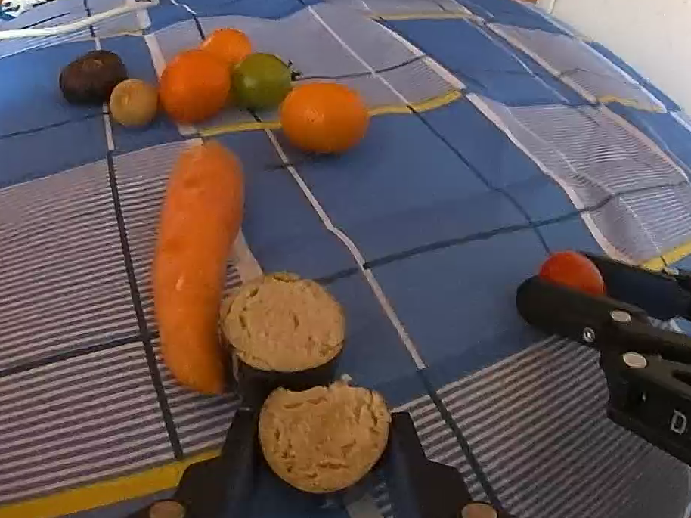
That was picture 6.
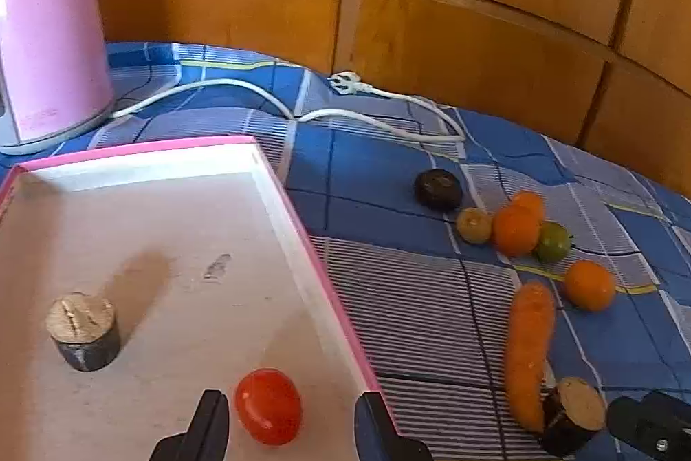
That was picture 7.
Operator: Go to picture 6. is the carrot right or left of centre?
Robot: Left
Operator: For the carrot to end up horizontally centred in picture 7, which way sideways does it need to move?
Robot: Left
